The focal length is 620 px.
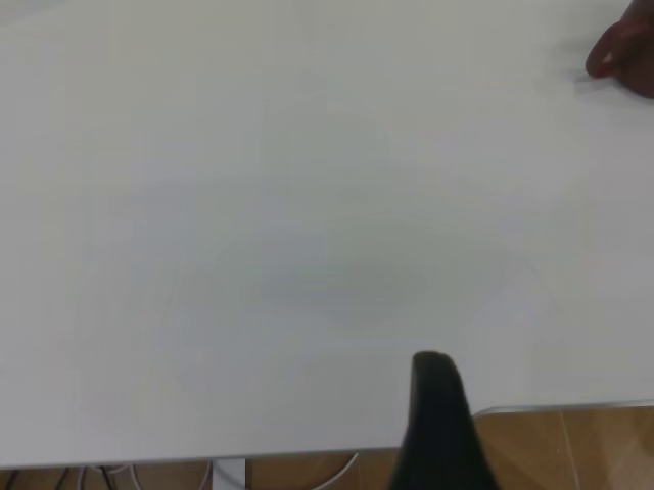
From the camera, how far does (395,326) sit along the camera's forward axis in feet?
1.519

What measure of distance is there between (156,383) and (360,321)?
15.3 centimetres

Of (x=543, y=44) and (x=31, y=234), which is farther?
(x=543, y=44)

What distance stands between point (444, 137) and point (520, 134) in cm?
6.5

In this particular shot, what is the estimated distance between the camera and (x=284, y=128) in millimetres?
548

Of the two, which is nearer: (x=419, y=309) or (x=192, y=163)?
(x=419, y=309)

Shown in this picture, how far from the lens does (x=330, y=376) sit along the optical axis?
44.3 centimetres

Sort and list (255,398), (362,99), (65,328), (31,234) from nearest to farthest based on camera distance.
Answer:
(255,398), (65,328), (31,234), (362,99)

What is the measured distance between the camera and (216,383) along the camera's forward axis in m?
0.447

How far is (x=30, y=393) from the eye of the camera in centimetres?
44.9

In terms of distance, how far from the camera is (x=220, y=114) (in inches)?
21.88

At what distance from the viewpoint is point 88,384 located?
450 millimetres

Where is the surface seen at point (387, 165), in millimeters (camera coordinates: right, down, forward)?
(45, -73, 528)

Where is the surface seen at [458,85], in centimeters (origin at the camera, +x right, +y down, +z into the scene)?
(11.2, -15.1, 56.5)

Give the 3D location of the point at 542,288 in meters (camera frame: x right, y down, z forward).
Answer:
(0.157, 0.027, 0.474)

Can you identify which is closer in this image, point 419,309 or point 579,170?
point 419,309

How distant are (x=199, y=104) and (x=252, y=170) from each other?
0.088 metres

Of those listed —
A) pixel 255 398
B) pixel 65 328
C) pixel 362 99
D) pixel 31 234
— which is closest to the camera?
pixel 255 398

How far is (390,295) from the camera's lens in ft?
1.556

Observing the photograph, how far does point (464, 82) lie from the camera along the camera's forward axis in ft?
1.857

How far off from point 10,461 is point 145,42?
0.382m

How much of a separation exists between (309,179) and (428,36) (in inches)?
7.55

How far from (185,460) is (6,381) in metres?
0.145
